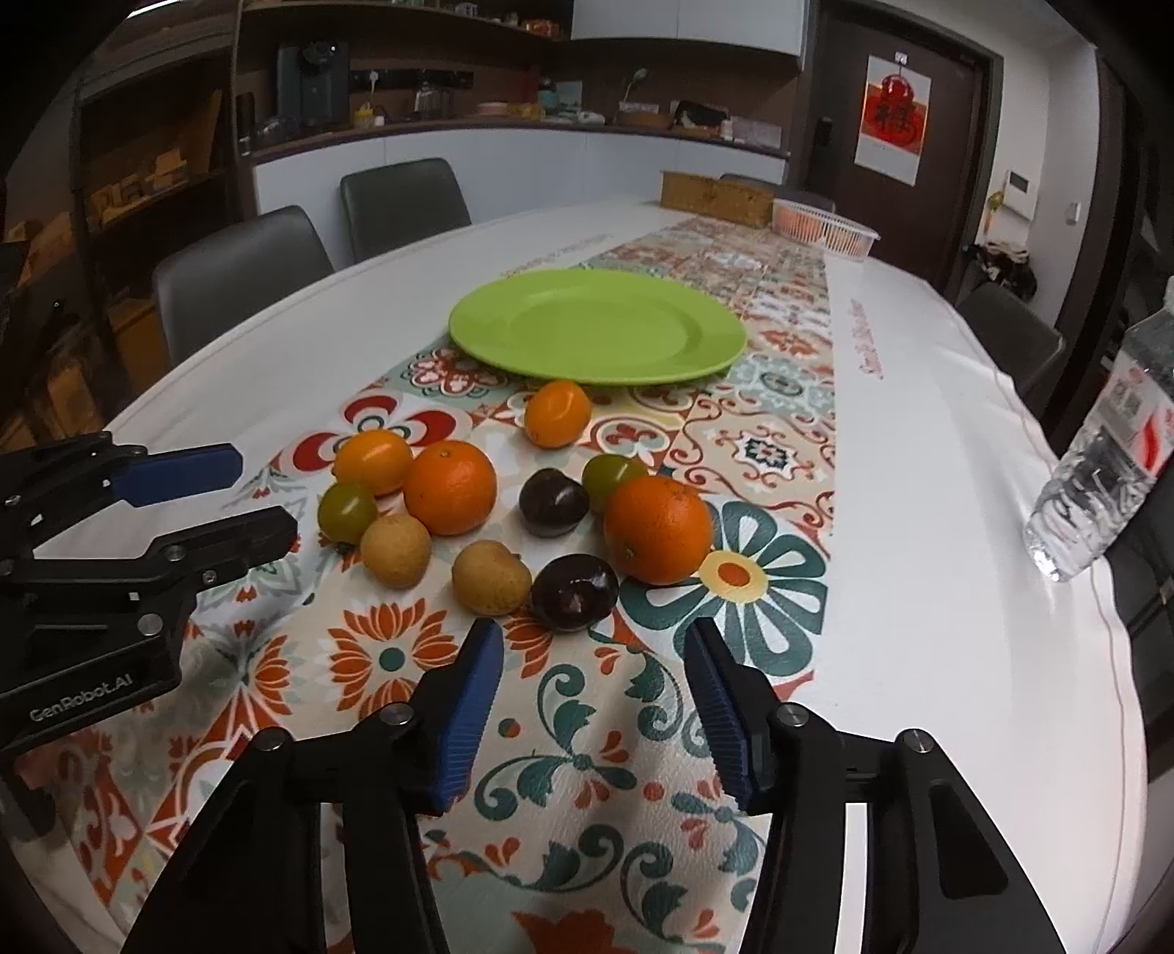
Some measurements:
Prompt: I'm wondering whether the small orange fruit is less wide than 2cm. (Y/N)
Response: N

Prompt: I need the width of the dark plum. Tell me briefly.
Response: 3.0cm, roughly.

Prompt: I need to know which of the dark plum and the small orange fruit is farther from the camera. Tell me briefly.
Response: The small orange fruit lies farther out.

